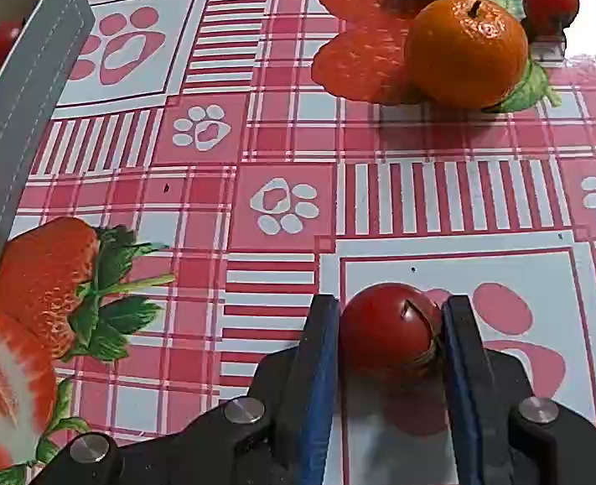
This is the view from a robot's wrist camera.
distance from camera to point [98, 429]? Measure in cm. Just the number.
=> 12.7
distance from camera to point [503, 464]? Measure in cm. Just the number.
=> 6.8
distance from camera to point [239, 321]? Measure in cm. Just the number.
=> 13.5
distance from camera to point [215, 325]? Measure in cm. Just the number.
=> 13.5
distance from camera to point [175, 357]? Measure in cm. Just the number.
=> 13.3
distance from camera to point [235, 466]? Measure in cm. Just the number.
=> 7.4
